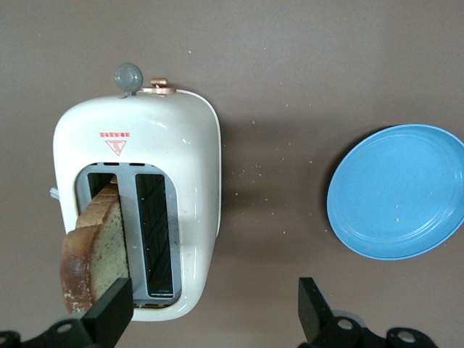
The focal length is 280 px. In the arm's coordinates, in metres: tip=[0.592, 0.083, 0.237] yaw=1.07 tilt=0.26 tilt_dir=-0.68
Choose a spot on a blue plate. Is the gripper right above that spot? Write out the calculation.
Blue plate: at (399, 192)
Going straight down, the gripper lands at: (234, 162)
Error right in the image ≈ 0.234 m
Error up in the image ≈ -0.046 m
Image right, in the arm's axes = (cos(yaw), sin(yaw)) = (cos(1.07), sin(1.07)) = (0.480, 0.877)
Image up, in the arm's axes = (-sin(yaw), cos(yaw)) = (-0.877, 0.480)
Move = error right * image right + error up * image up = 0.234 * (0.480, 0.877) + (-0.046) * (-0.877, 0.480) = (0.153, 0.183) m
Target = tip + move = (0.592, 0.083) + (0.153, 0.183) = (0.745, 0.266) m
Length of the move = sqrt(0.153^2 + 0.183^2) = 0.239 m
Lined up (within 0.02 m)? 0.239 >= 0.02, so no
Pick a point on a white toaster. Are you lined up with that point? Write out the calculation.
White toaster: at (181, 167)
Going straight down, the gripper lands at: (234, 162)
Error right in the image ≈ -0.036 m
Error up in the image ≈ 0.044 m
Image right, in the arm's axes = (cos(yaw), sin(yaw)) = (cos(1.07), sin(1.07)) = (0.480, 0.877)
Image up, in the arm's axes = (-sin(yaw), cos(yaw)) = (-0.877, 0.480)
Move = error right * image right + error up * image up = -0.036 * (0.480, 0.877) + 0.044 * (-0.877, 0.480) = (-0.056, -0.010) m
Target = tip + move = (0.592, 0.083) + (-0.056, -0.010) = (0.536, 0.073) m
Length of the move = sqrt((-0.056)^2 + (-0.010)^2) = 0.057 m
Lined up (within 0.02 m)? 0.057 >= 0.02, so no
